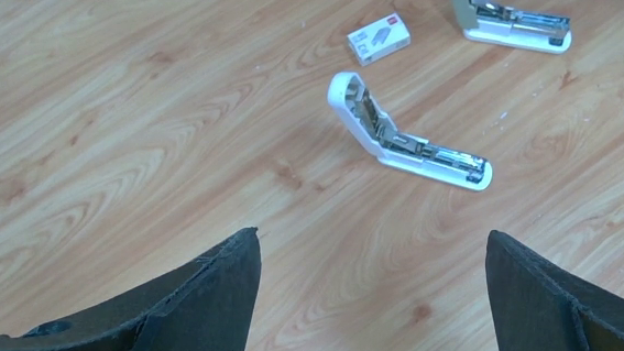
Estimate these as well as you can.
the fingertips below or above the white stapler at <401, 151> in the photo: below
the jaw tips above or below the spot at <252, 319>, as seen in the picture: above
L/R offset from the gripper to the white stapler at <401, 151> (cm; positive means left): -2.3
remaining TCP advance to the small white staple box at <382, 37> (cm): 31.6
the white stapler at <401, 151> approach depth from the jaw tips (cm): 20.3
